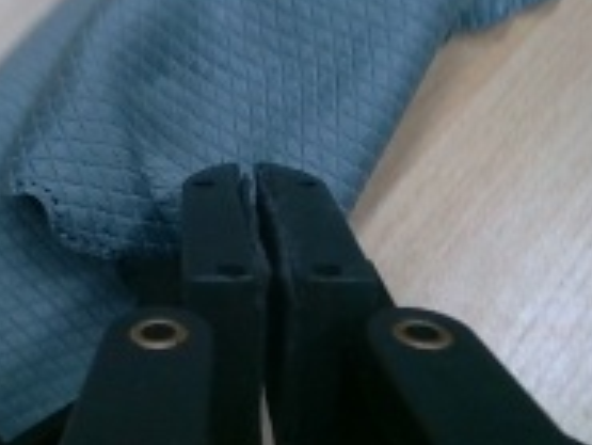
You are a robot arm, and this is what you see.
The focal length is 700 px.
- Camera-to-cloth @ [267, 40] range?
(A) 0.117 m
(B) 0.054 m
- A
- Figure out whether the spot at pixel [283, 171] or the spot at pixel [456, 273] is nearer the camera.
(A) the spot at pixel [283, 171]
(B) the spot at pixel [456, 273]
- A
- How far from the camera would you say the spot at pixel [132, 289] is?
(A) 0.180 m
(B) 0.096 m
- B
